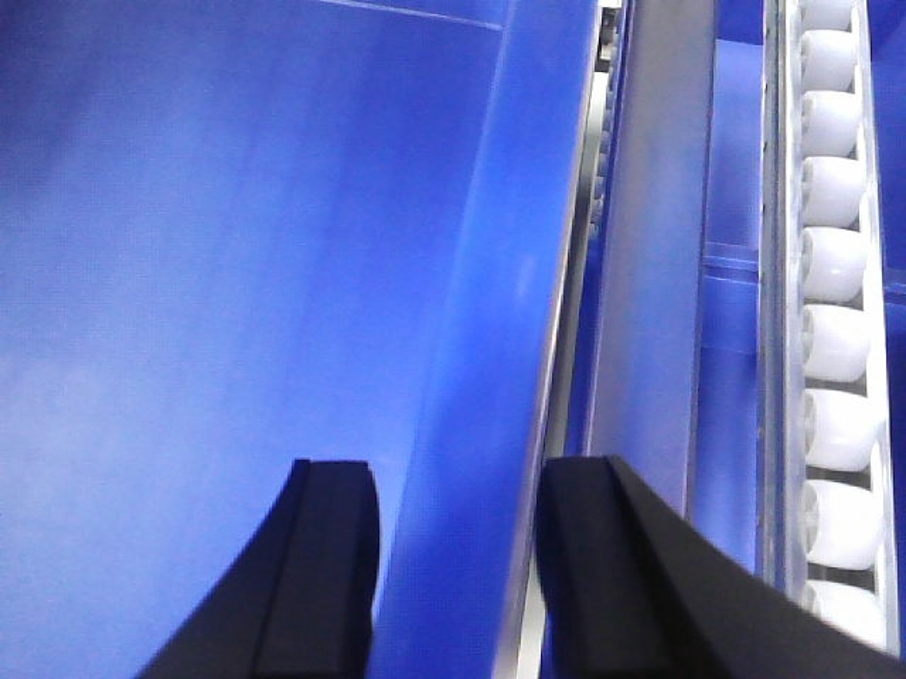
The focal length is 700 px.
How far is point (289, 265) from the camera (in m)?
0.28
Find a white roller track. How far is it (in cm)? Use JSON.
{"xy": [835, 341], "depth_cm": 28.4}
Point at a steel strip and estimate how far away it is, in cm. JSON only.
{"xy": [658, 241], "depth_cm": 25.2}
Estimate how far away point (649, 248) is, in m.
0.25
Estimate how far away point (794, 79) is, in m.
0.34
